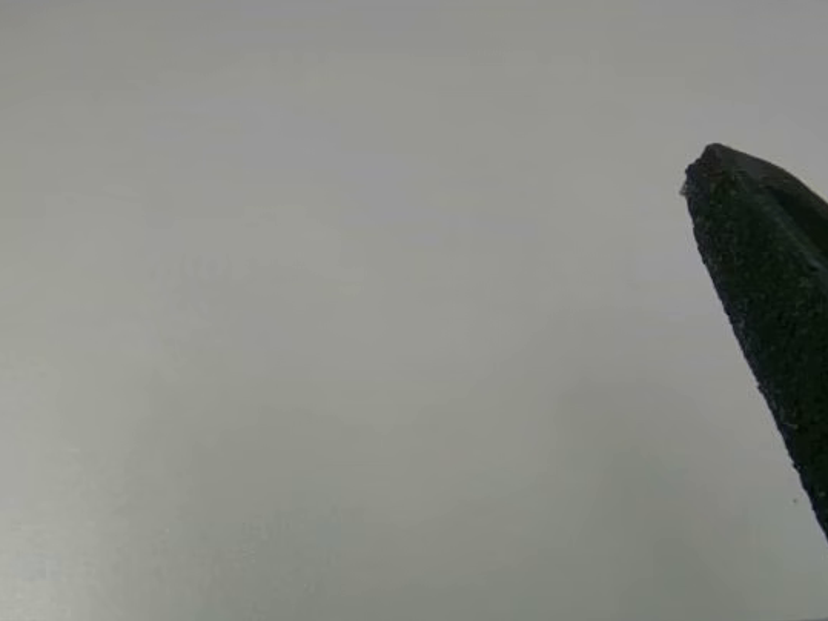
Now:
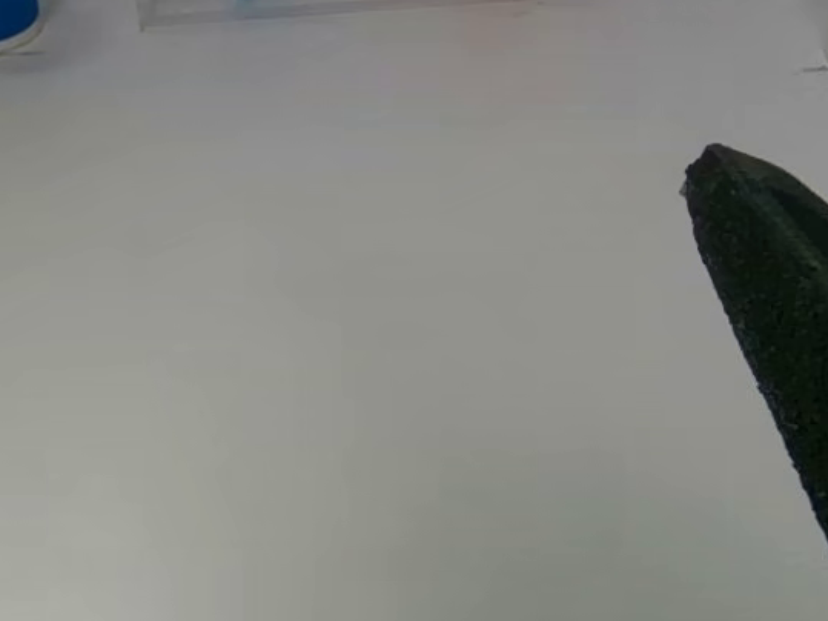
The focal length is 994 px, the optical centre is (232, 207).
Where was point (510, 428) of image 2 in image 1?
[531, 262]
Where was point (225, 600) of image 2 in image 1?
[179, 445]
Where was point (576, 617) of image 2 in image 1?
[617, 467]
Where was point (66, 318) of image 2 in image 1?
[3, 144]
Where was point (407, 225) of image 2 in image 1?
[408, 55]
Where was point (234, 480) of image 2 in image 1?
[196, 314]
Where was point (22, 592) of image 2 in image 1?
out of view
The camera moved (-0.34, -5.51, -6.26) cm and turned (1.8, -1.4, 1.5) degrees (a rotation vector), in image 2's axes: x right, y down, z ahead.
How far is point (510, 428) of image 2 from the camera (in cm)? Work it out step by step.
Same point in image 1: (531, 262)
Lens distortion: small
Without the rotation = (531, 262) rotated by (-1.8, 1.4, -1.5) degrees = (560, 286)
Shift in y = 286 - 428 = -142 px
Pixels from centre = 286 - 207 = 79 px
Depth = (focal length * move down - pixels from centre * move ahead) / shift = (994 * (-5.51) - 79 * (-6.26)) / (-142) = (-5476.94 - (-494.54)) / (-142) = -4982.4 / (-142) = 35.1 cm
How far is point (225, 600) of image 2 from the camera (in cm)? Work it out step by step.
Same point in image 1: (179, 445)
Lens distortion: small
Without the rotation = (179, 445) rotated by (-1.8, 1.4, -1.5) degrees = (210, 479)
Shift in y = 479 - 600 = -121 px
Pixels from centre = 479 - 207 = 272 px
Depth = (focal length * move down - pixels from centre * move ahead) / shift = (994 * (-5.51) - 272 * (-6.26)) / (-121) = (-5476.94 - (-1702.72)) / (-121) = -3774.22 / (-121) = 31.2 cm
